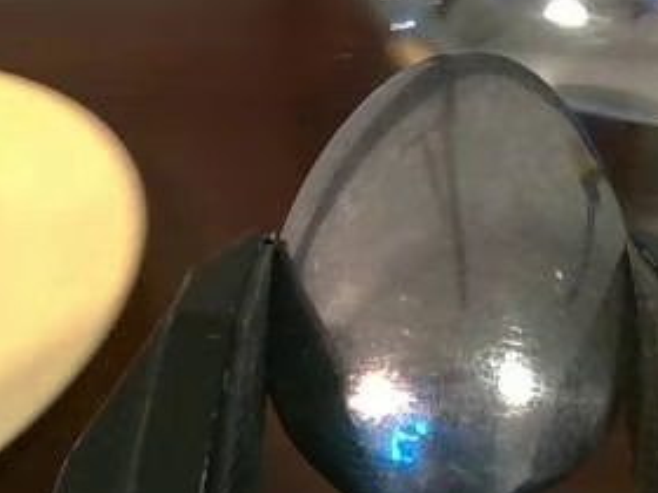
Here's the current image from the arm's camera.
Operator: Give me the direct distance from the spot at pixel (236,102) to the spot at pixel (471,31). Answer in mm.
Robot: About 87 mm, straight-line.
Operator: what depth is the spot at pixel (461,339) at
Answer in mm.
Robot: 99 mm or so.
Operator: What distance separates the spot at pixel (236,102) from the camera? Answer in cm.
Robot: It's 33.6 cm away.
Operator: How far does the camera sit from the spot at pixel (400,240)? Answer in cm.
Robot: About 10.5 cm from the camera.
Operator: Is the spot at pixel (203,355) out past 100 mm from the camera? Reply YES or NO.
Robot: NO
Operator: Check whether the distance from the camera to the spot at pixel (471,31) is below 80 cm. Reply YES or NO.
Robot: YES
